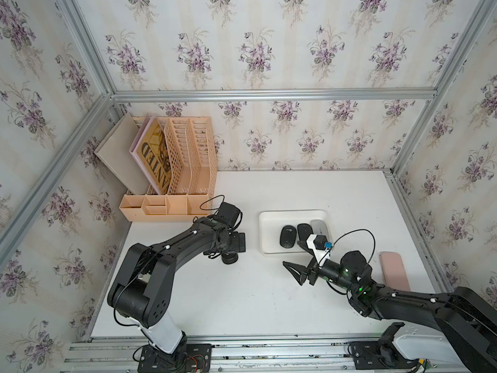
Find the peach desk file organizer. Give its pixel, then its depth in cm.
(166, 168), 106.6 cm
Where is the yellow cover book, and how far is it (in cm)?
(152, 151), 96.6 cm
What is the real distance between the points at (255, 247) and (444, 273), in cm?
70.2
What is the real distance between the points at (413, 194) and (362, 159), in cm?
26.8
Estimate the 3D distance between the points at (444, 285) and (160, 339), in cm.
94.5
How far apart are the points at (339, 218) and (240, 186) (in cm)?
44.6
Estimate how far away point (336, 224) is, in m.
1.050
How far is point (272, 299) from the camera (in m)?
0.856
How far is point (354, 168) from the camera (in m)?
1.275
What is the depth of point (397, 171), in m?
1.248
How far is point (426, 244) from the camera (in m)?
1.040
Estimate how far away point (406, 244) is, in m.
0.994
